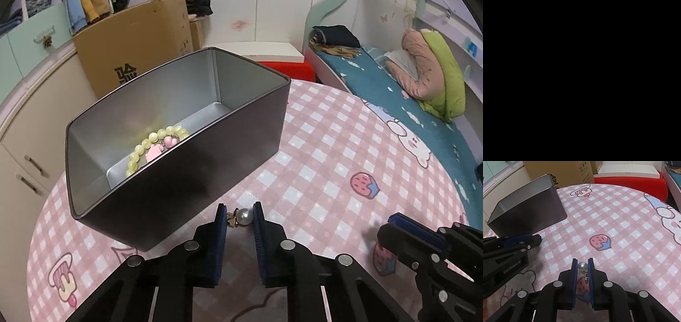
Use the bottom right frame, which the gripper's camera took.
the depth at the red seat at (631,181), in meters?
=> 0.937 m
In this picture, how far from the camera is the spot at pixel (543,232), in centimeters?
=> 20.5 cm
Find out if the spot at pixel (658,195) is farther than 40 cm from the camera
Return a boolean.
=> True
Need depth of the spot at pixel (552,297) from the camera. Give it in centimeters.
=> 6.4 cm
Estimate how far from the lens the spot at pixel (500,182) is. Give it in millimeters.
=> 607 mm
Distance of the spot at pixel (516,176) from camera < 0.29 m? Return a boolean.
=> False
